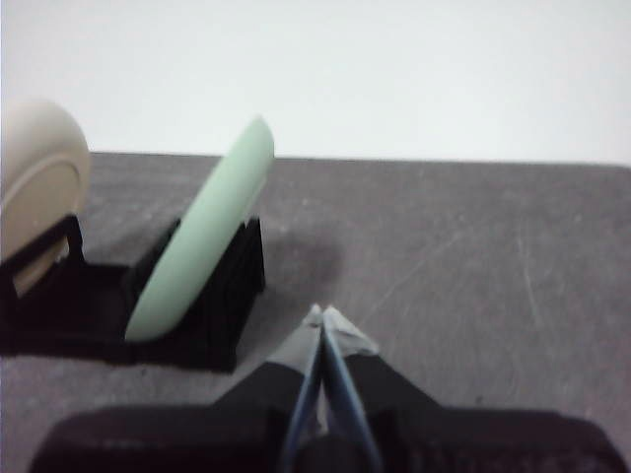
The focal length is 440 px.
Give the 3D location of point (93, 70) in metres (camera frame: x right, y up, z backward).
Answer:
(-0.393, 0.282, -0.764)

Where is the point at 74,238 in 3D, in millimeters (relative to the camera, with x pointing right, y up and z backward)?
(-237, -4, -426)

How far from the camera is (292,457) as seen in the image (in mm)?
84

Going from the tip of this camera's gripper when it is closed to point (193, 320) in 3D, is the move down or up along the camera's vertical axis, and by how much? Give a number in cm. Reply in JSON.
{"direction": "down", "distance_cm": 4.0}

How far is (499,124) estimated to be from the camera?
73.9cm

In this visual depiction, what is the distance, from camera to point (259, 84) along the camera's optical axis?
747mm

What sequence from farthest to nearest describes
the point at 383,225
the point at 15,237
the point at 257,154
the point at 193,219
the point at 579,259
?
the point at 383,225, the point at 579,259, the point at 15,237, the point at 257,154, the point at 193,219

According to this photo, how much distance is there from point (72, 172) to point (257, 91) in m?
0.424

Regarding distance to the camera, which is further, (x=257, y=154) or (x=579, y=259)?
(x=579, y=259)

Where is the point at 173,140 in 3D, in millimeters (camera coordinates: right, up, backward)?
(-272, 172, -807)

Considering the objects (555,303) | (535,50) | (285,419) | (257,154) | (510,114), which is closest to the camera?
(285,419)

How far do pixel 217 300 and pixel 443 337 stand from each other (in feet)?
0.627

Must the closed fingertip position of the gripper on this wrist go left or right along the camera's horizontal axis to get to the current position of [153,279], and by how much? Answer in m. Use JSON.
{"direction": "left", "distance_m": 0.097}

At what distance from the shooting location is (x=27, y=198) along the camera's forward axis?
1.103 feet

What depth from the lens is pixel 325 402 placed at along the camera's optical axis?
11.3cm

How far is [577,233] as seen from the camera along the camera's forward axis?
0.536m

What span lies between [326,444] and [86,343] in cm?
31.8

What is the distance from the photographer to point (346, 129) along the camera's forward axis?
766 mm

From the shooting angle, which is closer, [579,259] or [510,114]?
[579,259]

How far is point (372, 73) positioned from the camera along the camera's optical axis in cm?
72.2

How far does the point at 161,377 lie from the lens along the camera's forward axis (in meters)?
0.340

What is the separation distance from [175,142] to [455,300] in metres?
0.597

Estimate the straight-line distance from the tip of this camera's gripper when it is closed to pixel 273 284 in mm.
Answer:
320

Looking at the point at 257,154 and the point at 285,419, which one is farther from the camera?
the point at 257,154

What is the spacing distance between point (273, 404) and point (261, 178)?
0.245 meters

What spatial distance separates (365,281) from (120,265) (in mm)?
245

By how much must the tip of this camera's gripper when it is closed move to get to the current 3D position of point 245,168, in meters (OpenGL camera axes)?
(-0.049, 0.069, -0.149)
